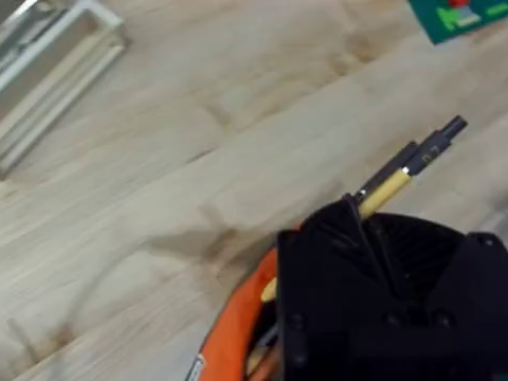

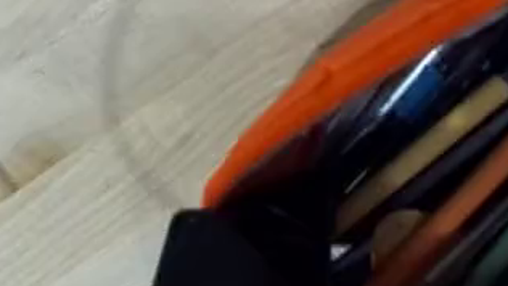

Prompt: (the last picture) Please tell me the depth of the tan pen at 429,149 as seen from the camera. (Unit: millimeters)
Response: Estimated at 211 mm.

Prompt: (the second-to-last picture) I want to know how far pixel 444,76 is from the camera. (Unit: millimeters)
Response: It's about 450 mm away.

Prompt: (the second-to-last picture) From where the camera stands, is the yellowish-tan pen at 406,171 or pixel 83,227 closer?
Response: Pretty sure it's the yellowish-tan pen at 406,171.

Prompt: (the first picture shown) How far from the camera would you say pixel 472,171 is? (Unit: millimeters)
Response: Maybe 424 mm.

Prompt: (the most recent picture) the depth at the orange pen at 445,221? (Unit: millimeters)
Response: Depth: 209 mm.

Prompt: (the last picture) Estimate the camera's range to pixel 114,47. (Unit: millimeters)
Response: I'd say 270 mm.

